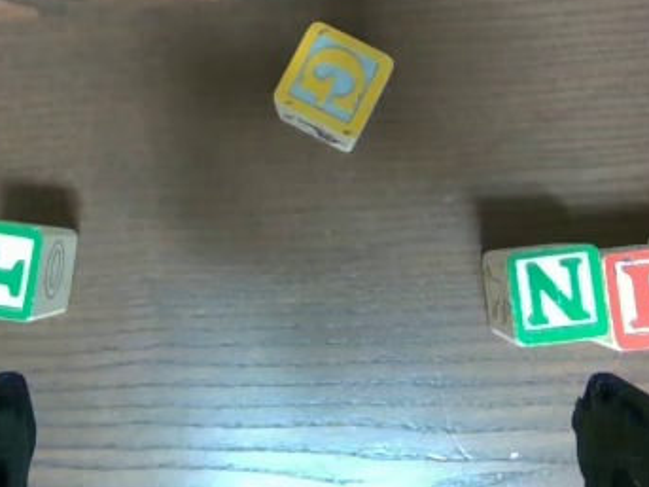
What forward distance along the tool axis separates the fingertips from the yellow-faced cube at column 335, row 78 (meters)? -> Approx. 0.123 m
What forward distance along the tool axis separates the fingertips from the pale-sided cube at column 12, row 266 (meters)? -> Approx. 0.095 m
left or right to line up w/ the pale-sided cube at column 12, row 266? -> Left
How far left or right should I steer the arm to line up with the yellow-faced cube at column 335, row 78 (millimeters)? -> Right: 12 mm
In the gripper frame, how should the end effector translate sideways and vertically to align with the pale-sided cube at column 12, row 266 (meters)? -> Left: 0.091 m, down: 0.035 m
